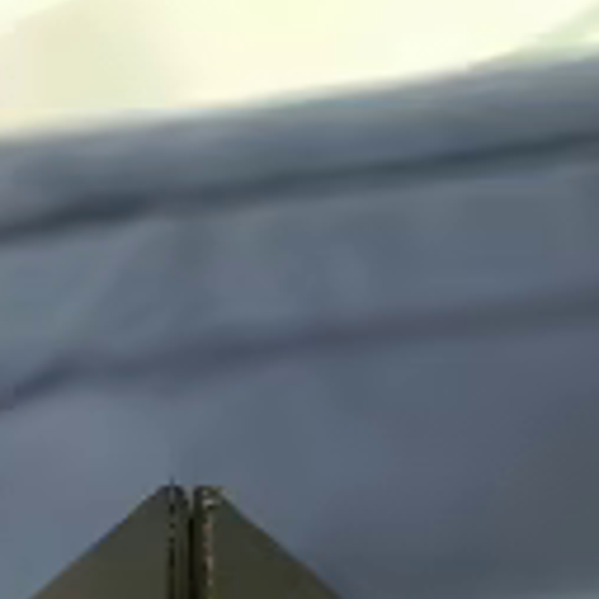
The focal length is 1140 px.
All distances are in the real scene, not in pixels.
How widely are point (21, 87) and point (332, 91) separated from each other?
109 mm

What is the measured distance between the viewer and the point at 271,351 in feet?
1.153

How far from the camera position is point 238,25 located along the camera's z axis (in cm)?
34.0

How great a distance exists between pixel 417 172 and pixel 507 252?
0.046 metres

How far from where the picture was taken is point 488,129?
0.411m

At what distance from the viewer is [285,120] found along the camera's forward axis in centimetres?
35.3

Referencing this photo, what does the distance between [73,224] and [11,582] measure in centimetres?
9.8

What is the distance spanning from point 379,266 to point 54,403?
0.410 feet

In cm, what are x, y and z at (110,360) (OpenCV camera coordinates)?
(-5.3, 1.7, 31.5)

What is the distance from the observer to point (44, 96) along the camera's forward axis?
30.0cm

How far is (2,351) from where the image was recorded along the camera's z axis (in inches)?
11.53

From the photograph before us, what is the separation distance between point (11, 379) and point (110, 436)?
0.035m

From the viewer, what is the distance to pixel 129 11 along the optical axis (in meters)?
0.316

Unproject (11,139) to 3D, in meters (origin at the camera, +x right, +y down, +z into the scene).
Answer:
(-0.075, -0.042, 0.294)

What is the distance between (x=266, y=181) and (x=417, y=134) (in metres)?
0.066

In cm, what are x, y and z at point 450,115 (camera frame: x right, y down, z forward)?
(5.2, -6.3, 39.9)

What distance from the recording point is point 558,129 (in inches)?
16.97

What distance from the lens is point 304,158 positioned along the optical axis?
35.9 cm
